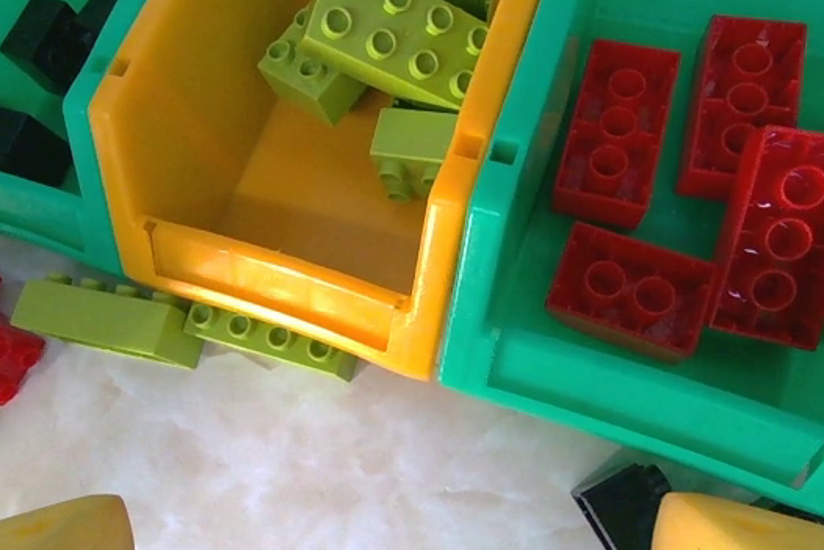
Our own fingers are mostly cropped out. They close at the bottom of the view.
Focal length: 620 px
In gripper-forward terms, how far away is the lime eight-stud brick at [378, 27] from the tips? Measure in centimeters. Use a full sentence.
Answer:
The remaining forward travel before the fingers are even with the lime eight-stud brick at [378, 27] is 15.3 centimeters.
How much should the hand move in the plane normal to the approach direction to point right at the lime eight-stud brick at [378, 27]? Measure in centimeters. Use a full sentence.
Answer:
The sideways and vertical offset from the gripper's axis to the lime eight-stud brick at [378, 27] is 0.4 centimeters left and 6.3 centimeters up.
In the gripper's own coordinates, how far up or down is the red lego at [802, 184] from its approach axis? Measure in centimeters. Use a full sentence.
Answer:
The up/down offset of the red lego at [802, 184] from the tool axis, in gripper coordinates, is 2.2 centimeters up.
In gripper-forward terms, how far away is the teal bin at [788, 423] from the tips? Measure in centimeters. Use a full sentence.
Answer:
The remaining forward travel before the fingers are even with the teal bin at [788, 423] is 6.3 centimeters.
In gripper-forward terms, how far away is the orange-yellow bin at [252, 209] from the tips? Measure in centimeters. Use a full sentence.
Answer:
The remaining forward travel before the fingers are even with the orange-yellow bin at [252, 209] is 17.8 centimeters.
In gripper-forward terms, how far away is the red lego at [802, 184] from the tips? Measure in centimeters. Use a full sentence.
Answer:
The remaining forward travel before the fingers are even with the red lego at [802, 184] is 11.2 centimeters.
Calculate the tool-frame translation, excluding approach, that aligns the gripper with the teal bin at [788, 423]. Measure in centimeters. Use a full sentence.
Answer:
To line the gripper up with the teal bin at [788, 423] in its own frame, it should move 10.6 centimeters right and 3.0 centimeters down.
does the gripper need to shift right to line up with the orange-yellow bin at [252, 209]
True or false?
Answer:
false
